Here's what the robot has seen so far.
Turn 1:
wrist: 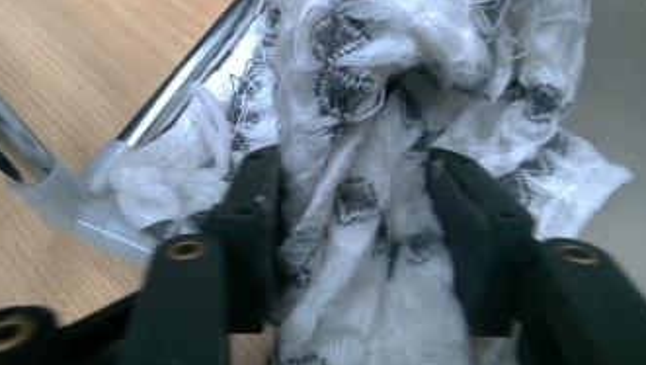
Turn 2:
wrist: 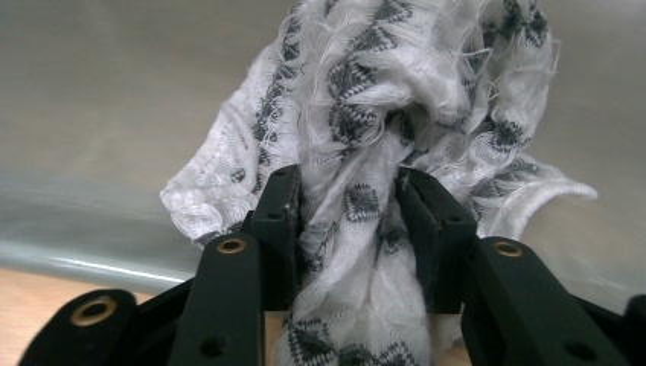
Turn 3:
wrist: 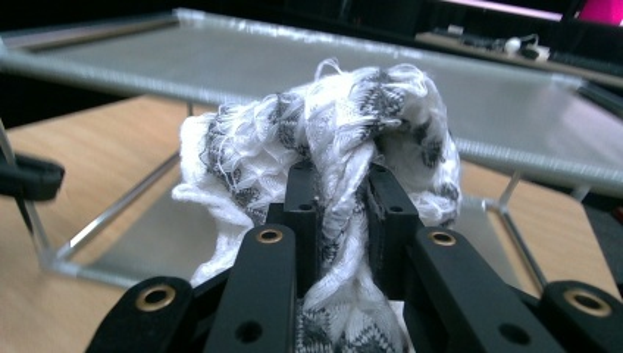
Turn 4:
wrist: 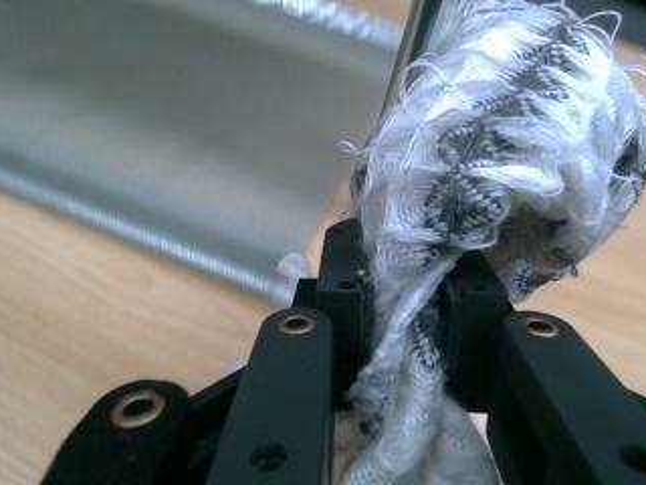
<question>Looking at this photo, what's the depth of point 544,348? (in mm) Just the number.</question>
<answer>64</answer>
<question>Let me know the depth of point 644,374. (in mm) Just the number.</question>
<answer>196</answer>
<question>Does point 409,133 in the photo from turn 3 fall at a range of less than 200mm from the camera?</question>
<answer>Yes</answer>
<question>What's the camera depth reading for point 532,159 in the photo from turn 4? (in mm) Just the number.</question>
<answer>73</answer>
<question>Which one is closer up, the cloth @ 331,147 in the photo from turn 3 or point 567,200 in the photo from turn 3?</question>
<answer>cloth @ 331,147 in the photo from turn 3</answer>
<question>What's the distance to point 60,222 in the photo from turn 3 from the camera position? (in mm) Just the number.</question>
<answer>330</answer>
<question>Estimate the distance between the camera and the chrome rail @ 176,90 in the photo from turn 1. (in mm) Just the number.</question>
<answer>123</answer>
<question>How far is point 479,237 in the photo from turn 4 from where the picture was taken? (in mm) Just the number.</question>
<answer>76</answer>
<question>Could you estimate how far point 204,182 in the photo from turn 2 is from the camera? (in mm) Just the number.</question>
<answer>100</answer>
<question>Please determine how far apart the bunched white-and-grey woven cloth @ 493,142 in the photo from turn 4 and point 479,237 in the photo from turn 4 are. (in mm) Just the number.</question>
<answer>17</answer>
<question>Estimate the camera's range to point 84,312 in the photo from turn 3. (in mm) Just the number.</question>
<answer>255</answer>
